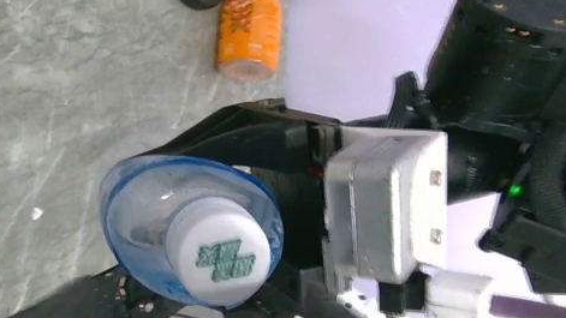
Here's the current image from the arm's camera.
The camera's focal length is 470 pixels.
What distance along the pointing axis separates the jaws from the yellow bottle @ (250, 13)? Answer in a sentence. Answer: The remaining forward travel before the fingers are even with the yellow bottle @ (250, 13) is 399 mm.
How far is the label @ (221, 256) from where the picture was taken? Tell me briefly. Answer: From the lens, the label @ (221, 256) is about 142 mm away.
So is the yellow bottle @ (250, 13) left of the fingers, or right of them? Answer in a sentence. Answer: With the gripper as reference, the yellow bottle @ (250, 13) sits to the right.
